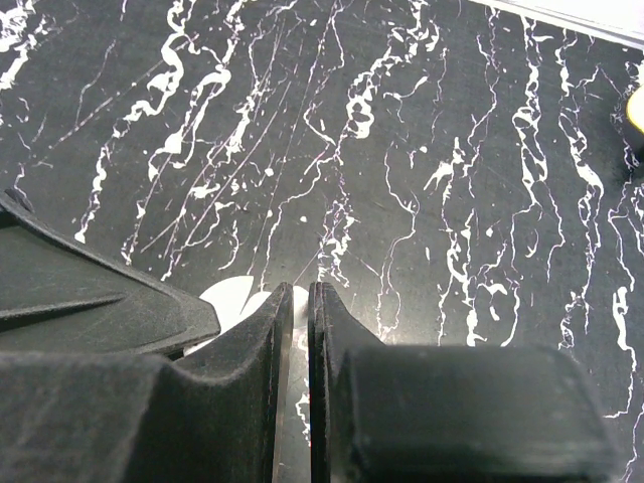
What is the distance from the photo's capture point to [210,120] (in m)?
0.33

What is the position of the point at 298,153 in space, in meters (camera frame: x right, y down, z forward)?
(-0.020, -0.076, 0.330)

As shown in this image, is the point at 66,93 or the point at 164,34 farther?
the point at 164,34

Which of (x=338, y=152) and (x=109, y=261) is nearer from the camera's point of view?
(x=109, y=261)

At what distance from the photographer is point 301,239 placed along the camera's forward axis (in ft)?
1.01

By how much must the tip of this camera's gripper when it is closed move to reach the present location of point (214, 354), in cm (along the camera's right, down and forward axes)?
(-1.3, 0.5, -7.1)

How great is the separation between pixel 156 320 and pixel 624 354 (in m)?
0.35

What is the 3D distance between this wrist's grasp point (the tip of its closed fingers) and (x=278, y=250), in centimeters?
15.5

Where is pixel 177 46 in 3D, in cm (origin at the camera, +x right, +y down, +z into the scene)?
(-12.9, -17.6, 34.7)

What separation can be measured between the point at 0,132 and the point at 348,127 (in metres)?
0.28

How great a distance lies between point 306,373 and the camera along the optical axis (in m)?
0.28

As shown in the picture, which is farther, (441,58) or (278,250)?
(441,58)

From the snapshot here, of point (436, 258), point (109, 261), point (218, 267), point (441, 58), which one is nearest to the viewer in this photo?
point (109, 261)

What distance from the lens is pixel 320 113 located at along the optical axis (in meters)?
0.34

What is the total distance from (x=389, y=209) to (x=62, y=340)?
248 mm

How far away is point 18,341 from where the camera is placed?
0.406 feet

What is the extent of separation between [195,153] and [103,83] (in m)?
0.10

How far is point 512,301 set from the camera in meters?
0.31

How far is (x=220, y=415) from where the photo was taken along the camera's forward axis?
0.05 metres

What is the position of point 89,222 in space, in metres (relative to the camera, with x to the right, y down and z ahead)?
(-0.173, -0.017, 0.290)

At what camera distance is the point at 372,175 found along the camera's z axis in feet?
1.09

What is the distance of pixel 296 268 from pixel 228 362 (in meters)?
0.23

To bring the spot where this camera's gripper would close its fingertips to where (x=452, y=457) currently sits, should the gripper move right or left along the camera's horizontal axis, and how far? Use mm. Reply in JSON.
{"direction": "right", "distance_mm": 18}

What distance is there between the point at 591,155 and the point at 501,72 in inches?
4.55

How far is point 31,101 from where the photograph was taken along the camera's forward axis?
12.38 inches

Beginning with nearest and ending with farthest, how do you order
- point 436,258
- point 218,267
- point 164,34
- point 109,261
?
point 109,261, point 218,267, point 436,258, point 164,34

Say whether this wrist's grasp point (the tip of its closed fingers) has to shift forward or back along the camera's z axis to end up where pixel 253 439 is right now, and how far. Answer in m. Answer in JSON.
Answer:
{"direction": "back", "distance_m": 0.083}
